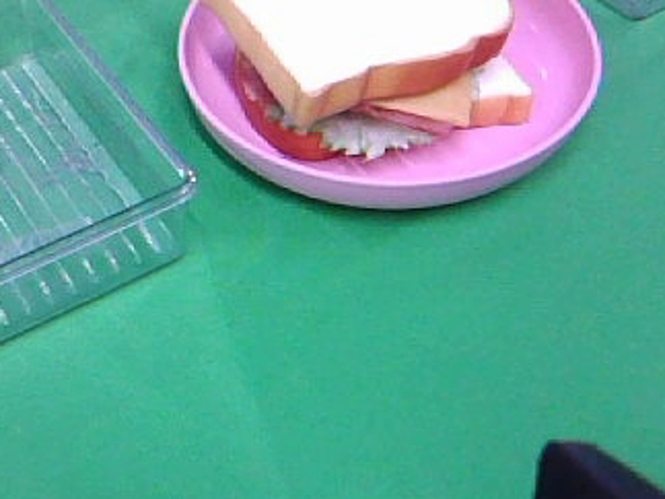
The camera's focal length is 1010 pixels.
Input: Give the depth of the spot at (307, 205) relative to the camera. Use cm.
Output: Approximately 48.7 cm.
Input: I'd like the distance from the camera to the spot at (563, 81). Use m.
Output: Approximately 0.530 m.
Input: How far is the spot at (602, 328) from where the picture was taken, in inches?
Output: Approximately 17.7 in.
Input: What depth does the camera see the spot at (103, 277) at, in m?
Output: Approximately 0.440 m.
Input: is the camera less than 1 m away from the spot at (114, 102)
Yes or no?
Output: Yes.
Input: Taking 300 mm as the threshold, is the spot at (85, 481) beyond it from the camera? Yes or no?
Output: Yes.
